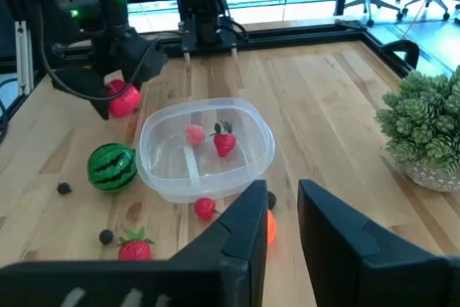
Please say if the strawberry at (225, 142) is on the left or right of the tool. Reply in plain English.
Measured against the claw, the strawberry at (225, 142) lies left.
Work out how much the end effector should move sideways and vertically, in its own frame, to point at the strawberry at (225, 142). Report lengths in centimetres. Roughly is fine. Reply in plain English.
The alignment correction needed for the strawberry at (225, 142) in the tool frame is 5 centimetres to the left and 11 centimetres down.
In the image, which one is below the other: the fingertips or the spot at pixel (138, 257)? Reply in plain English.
The spot at pixel (138, 257) appears below the fingertips in the image.
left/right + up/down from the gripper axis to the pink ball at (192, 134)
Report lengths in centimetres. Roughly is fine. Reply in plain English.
The sideways and vertical offset from the gripper's axis to the pink ball at (192, 134) is 10 centimetres to the left and 11 centimetres down.
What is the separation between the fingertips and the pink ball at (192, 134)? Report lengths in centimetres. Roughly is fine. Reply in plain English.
The straight-line distance between the gripper tips and the pink ball at (192, 134) is 38 centimetres.
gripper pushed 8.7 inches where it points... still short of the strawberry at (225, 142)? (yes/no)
Yes.
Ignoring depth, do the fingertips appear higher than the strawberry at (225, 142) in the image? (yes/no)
No.
